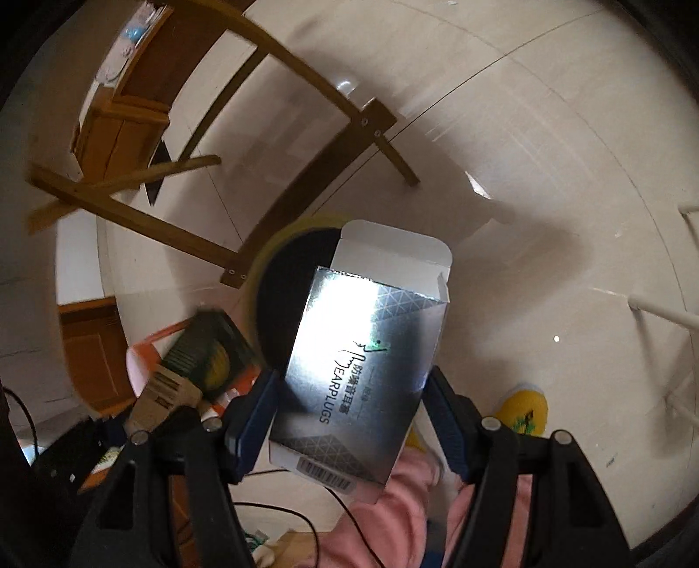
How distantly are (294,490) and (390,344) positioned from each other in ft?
2.965

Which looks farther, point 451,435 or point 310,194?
point 310,194

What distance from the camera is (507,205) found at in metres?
0.373

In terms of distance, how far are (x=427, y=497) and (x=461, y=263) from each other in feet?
1.403

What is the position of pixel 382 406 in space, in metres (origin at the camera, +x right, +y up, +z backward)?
(0.013, -0.044, -0.105)

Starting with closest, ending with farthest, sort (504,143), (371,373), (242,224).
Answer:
(371,373) → (504,143) → (242,224)

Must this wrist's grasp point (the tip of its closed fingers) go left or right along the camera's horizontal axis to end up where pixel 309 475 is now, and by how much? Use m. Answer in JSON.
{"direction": "left", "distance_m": 0.021}

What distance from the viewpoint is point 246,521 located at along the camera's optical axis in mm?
1016

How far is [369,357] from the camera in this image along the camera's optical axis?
4.27 inches

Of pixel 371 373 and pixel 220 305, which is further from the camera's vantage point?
pixel 220 305

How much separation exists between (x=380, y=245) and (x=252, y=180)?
0.655 metres

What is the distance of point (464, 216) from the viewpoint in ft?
1.351

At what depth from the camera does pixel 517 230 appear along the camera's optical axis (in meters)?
0.373

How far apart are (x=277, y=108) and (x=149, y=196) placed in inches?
34.22

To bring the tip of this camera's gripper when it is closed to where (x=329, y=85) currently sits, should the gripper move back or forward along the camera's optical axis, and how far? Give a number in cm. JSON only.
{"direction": "forward", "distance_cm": 13.7}

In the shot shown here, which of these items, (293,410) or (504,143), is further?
(504,143)

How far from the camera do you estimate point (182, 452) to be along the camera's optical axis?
0.064m

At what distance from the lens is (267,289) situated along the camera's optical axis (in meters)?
0.332

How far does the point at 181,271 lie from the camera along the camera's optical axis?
856 mm

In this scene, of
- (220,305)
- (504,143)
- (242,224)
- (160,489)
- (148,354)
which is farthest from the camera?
(220,305)

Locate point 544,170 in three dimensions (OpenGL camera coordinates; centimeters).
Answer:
(33.1, 22.4, -32.9)

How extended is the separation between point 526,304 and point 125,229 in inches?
80.02

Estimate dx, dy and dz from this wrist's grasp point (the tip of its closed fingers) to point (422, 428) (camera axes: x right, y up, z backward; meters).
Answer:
(0.146, -0.223, -0.361)

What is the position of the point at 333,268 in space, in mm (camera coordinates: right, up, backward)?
(-8, 15, -121)

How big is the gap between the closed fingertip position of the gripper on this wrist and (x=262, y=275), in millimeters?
225

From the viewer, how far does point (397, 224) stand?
468 millimetres

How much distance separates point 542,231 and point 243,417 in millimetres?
474
